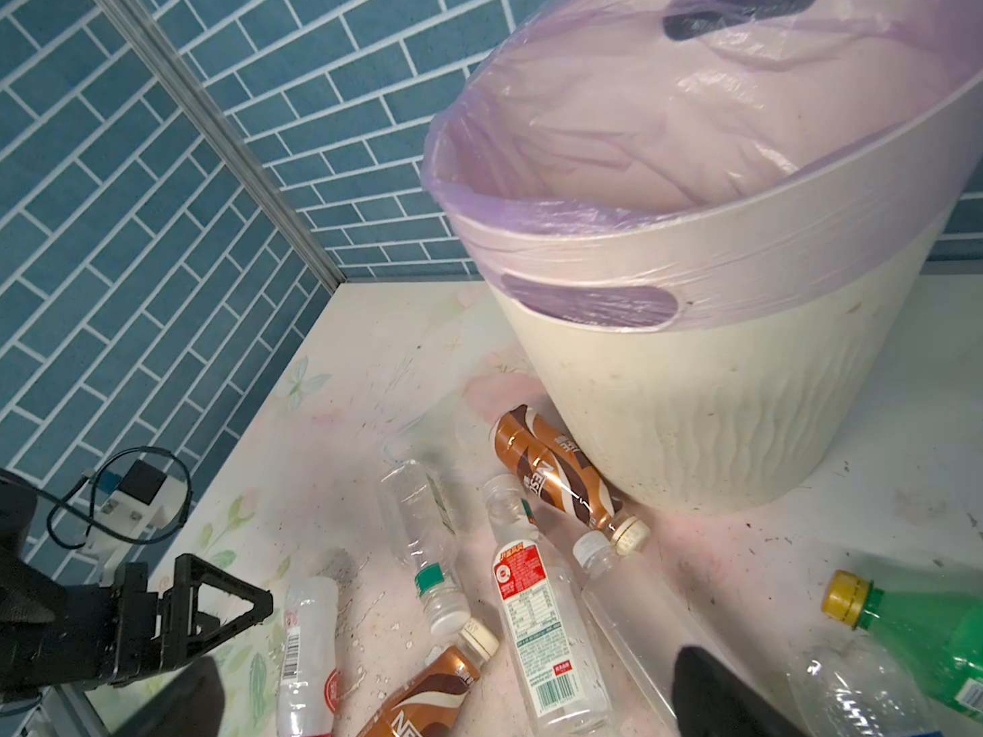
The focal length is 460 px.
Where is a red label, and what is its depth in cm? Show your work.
Position in the image: (519, 570)
Endpoints: (495, 580), (540, 559)
Apparent size = √((540 - 495)² + (580 - 559)²) = 50 px
Real size ≈ 4.1 cm
Depth = focal length × real size / apparent size = 460 × 4.1 / 50 = 37.7 cm
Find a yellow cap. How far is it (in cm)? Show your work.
Position in the image: (847, 590)
Endpoints: (836, 620), (854, 575)
Apparent size = √((854 - 836)² + (620 - 575)²) = 48 px
Real size ≈ 2.9 cm
Depth = focal length × real size / apparent size = 460 × 2.9 / 48 = 27.8 cm
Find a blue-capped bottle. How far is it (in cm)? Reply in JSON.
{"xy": [865, 708], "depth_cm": 25.7}
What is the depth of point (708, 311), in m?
0.198
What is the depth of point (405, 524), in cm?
45.5
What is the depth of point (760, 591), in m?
0.347
